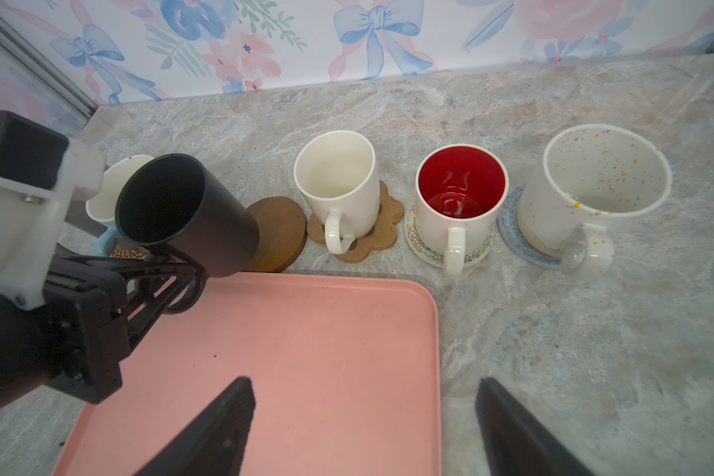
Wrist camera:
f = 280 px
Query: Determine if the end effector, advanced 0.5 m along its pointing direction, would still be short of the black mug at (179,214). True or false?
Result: false
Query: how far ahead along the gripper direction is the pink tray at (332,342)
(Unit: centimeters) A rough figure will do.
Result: 15 cm
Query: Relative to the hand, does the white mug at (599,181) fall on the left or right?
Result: right
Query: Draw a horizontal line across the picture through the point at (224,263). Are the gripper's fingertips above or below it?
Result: below
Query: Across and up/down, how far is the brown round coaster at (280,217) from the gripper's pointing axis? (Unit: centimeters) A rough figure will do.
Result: left 11 cm, down 6 cm
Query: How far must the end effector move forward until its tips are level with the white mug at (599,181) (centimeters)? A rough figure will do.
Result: 20 cm
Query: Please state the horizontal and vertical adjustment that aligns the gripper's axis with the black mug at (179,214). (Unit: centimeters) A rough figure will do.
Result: left 19 cm, down 2 cm
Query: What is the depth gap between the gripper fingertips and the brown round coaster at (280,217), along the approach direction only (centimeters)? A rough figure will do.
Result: 28 cm
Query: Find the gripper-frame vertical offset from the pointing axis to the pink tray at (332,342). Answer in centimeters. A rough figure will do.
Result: down 14 cm
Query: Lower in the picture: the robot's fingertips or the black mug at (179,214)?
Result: the robot's fingertips
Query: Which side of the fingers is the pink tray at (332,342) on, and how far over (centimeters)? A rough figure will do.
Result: left 3 cm
